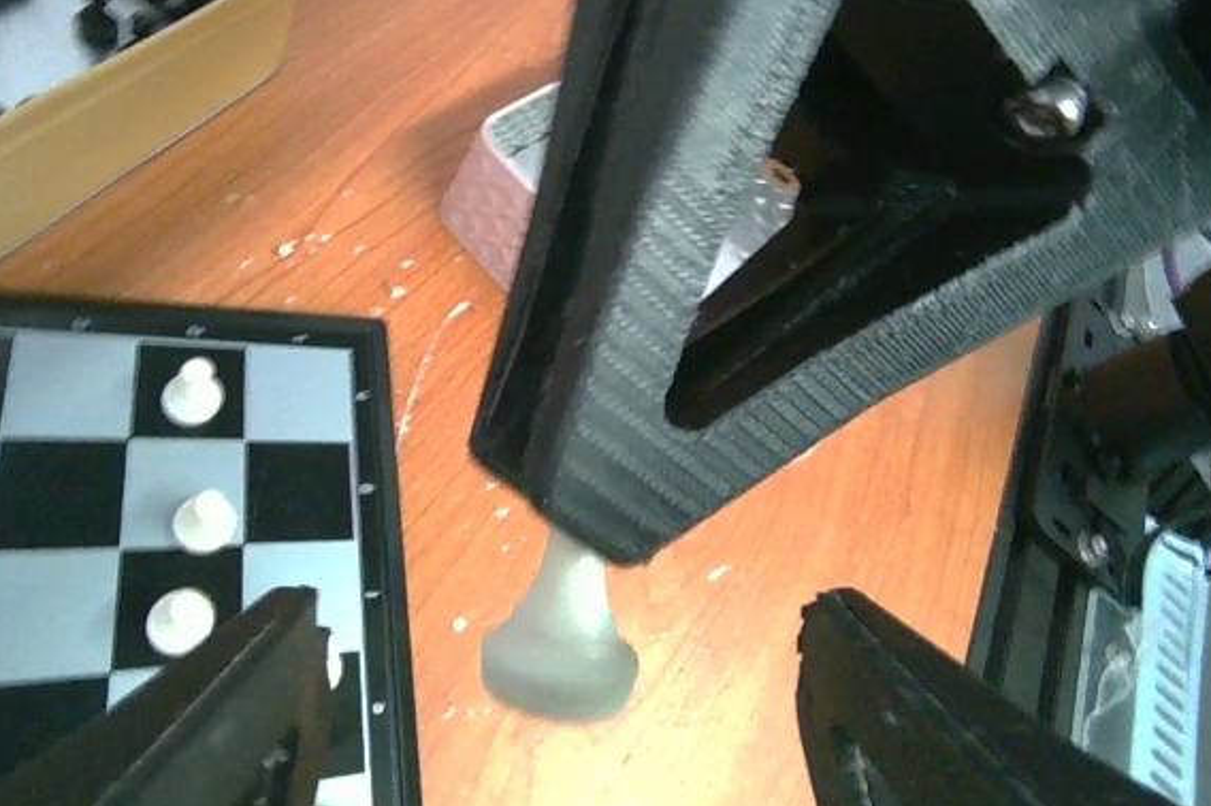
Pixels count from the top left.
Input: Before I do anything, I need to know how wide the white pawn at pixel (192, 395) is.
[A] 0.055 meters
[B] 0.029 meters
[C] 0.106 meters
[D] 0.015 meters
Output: [D]
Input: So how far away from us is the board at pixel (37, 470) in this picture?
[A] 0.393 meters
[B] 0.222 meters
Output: [B]
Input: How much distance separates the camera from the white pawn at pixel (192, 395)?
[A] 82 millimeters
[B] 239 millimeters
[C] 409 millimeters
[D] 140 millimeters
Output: [B]
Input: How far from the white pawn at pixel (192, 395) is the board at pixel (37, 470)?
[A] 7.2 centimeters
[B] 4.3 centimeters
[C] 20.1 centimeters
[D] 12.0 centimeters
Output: [B]
